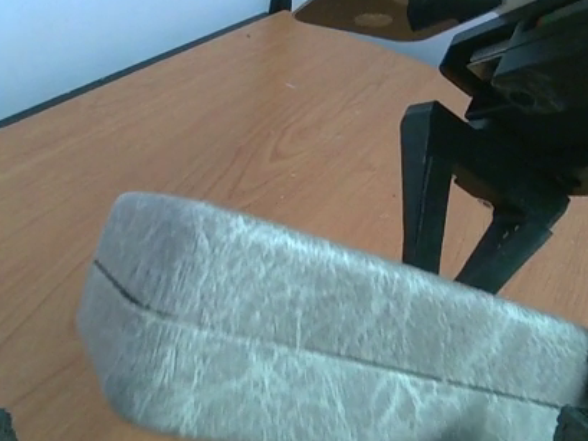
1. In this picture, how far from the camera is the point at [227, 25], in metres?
approximately 0.773 m
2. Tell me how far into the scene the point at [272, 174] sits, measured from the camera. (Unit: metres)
approximately 0.486 m
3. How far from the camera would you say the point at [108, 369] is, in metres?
approximately 0.083 m
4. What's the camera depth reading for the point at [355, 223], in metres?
approximately 0.456 m
